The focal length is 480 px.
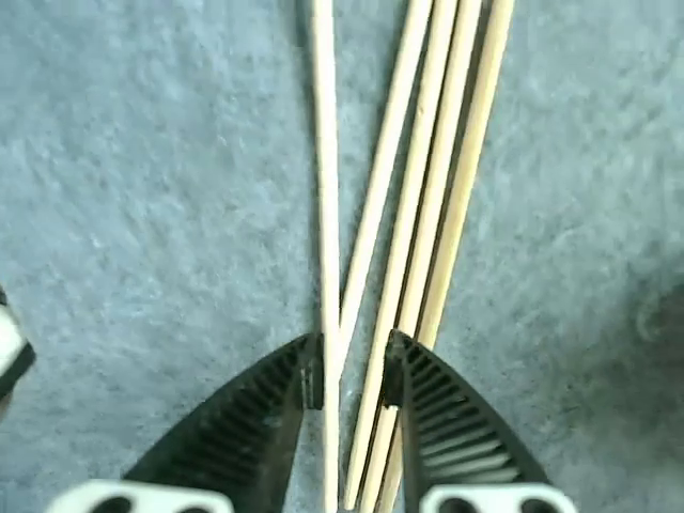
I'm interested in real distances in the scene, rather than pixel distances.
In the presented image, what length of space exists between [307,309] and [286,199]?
0.038 meters

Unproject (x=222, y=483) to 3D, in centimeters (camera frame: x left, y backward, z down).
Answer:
(2.1, -7.9, 3.7)

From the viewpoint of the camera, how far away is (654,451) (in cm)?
18.2

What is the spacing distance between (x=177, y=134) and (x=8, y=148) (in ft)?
0.166

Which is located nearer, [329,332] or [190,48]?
[190,48]

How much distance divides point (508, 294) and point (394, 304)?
0.039 meters

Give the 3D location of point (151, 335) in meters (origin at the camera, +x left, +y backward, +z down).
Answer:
(0.068, -0.163, 0.026)

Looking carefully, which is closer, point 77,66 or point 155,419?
point 77,66

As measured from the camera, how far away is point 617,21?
14.0 cm

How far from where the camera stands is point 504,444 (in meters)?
0.088

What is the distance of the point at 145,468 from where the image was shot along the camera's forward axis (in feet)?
0.265

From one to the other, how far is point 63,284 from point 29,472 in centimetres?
7.6

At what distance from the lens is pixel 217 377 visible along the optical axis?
0.555 feet

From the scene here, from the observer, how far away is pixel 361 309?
0.536ft

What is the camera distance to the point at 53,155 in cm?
14.5

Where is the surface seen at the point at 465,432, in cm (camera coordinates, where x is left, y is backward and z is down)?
(-2.1, -9.0, 3.3)

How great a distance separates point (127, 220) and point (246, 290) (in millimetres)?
43

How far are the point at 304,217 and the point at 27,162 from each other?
8.4cm

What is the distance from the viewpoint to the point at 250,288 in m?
0.160

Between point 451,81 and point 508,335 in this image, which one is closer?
point 451,81

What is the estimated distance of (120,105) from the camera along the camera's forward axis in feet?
0.466
